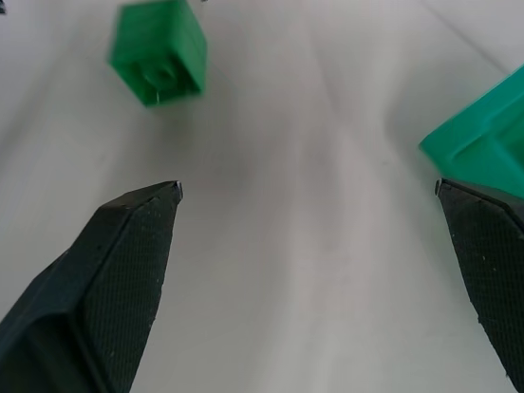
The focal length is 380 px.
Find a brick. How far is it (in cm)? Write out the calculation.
Location: (158, 49)
Opposite edges: (145, 0), (170, 102)
Apparent size = sqrt((170 - 145)^2 + (102 - 0)^2) = 105 px
Real size ≈ 5.0 cm
Depth = focal length * real size / apparent size = 380 * 5.0 / 105 = 18.1 cm
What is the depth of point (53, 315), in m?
0.05
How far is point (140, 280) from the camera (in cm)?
7.4
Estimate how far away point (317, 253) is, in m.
0.18
